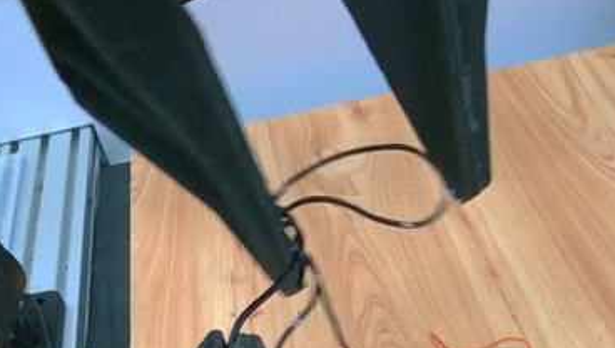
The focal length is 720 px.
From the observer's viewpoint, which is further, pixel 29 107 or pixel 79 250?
pixel 29 107

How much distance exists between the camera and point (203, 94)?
0.446ft

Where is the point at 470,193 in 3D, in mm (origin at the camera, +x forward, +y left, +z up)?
(181, -40, -5)

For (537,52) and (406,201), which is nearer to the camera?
(406,201)

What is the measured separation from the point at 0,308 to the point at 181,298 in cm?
15.5

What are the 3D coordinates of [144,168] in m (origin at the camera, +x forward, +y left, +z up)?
(0.621, 0.142, 0.004)

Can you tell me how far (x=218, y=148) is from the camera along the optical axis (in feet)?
0.466

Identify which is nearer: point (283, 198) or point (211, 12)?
point (283, 198)

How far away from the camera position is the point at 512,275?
18.97 inches

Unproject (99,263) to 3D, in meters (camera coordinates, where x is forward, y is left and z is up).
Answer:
(0.557, 0.165, -0.071)

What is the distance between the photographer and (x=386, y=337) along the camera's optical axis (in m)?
0.456

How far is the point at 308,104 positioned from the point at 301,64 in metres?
0.042

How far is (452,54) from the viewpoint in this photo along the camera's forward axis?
0.525 ft

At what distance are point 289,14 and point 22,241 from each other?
29.6cm

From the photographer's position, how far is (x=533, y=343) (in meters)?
0.440

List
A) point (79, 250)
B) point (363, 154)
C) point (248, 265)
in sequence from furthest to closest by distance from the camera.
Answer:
point (363, 154)
point (79, 250)
point (248, 265)

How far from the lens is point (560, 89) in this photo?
627 millimetres

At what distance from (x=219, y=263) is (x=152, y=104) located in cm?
39.9

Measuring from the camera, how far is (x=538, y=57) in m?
0.713

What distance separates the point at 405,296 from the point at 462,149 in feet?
1.049

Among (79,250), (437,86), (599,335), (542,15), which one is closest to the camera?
(437,86)

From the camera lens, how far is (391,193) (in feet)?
1.828

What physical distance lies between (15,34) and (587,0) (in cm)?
50.6
